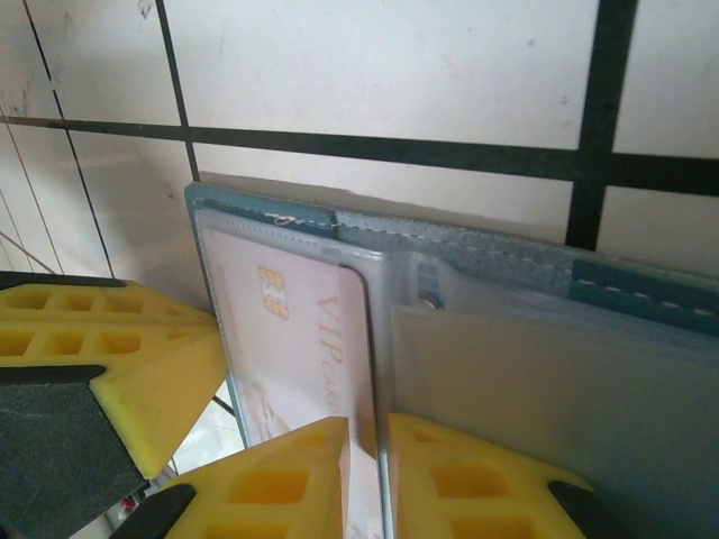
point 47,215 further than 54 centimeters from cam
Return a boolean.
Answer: False
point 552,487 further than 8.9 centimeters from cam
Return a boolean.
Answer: False
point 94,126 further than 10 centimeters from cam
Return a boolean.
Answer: True
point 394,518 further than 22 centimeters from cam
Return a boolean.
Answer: False
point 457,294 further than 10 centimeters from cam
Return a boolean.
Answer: False
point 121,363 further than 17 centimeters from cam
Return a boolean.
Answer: False
